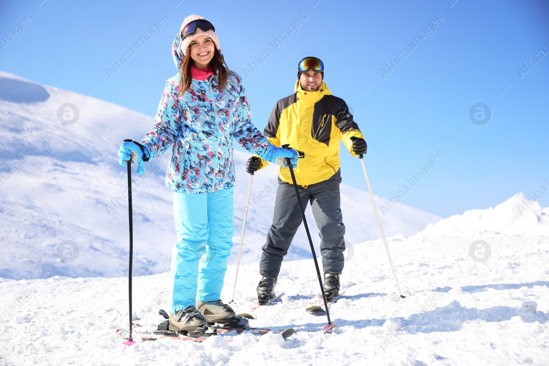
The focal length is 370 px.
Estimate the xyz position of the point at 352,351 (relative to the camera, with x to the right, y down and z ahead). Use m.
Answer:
(0.52, 1.12, 2.46)

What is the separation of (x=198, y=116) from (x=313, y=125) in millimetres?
1556

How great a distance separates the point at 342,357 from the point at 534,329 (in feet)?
4.69

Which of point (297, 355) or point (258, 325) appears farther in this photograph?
point (258, 325)

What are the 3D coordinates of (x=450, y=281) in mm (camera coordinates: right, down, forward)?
(2217, 1235, 4648)

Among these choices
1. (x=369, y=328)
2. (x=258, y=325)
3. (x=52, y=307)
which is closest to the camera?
(x=369, y=328)

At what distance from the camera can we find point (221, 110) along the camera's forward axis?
3.05m

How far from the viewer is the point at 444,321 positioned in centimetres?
296

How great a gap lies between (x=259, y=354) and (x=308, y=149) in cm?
233

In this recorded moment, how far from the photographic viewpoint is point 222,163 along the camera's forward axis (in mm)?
3082

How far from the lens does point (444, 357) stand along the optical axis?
2334 millimetres

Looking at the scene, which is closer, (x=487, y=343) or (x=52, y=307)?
(x=487, y=343)

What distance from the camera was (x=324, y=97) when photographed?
4227 millimetres

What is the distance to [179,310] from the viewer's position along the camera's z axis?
2.99 meters

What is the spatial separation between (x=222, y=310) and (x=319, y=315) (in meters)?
1.00

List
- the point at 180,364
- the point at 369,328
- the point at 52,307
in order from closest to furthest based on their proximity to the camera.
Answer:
the point at 180,364
the point at 369,328
the point at 52,307

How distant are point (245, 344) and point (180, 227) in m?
1.07

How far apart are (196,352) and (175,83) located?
2.01m

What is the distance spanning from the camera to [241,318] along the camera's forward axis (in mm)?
3148

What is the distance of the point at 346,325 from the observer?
10.2ft

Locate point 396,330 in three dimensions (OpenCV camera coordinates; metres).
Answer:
(0.95, 1.15, 2.86)

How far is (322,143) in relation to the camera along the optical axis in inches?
163

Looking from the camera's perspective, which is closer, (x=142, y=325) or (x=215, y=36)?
(x=215, y=36)
